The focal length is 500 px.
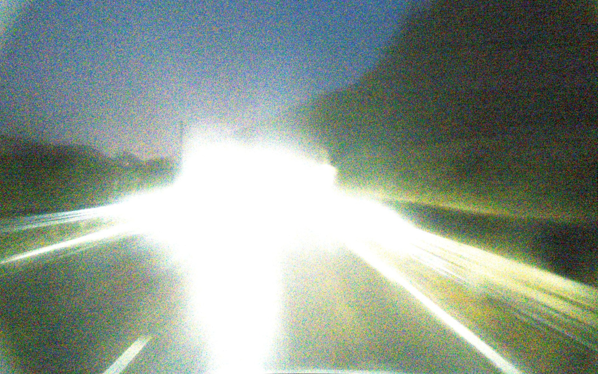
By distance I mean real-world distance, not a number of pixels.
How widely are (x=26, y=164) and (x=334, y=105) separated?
2824 centimetres

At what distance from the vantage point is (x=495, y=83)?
3544 cm

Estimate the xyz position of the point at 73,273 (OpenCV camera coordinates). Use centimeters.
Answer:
(-401, 148, 873)

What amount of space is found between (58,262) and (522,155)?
538 inches

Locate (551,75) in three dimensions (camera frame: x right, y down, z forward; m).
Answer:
(13.20, -5.50, 26.81)

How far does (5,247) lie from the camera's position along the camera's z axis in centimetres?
1115

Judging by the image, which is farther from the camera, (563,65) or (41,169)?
(563,65)

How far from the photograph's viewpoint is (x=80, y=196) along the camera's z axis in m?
17.6

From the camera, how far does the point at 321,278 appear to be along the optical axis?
831cm

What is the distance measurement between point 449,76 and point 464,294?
42.6m

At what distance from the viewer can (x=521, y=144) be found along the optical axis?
18.1 m

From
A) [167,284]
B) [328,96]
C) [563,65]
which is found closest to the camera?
[167,284]

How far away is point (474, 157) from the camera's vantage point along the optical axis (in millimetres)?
21459

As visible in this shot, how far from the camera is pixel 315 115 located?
39.8 meters

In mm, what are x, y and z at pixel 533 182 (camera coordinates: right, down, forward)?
(5865, -41, 12813)

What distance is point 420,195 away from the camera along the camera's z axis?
21.1 metres

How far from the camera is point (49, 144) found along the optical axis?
15683mm

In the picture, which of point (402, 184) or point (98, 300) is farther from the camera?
point (402, 184)

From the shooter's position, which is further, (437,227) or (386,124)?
(386,124)

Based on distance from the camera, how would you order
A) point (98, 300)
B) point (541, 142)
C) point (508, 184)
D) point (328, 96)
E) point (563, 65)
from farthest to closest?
point (328, 96) > point (563, 65) > point (541, 142) > point (508, 184) > point (98, 300)

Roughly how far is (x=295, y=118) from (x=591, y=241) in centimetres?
3232

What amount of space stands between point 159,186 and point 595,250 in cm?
2544

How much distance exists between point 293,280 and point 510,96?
31983 millimetres
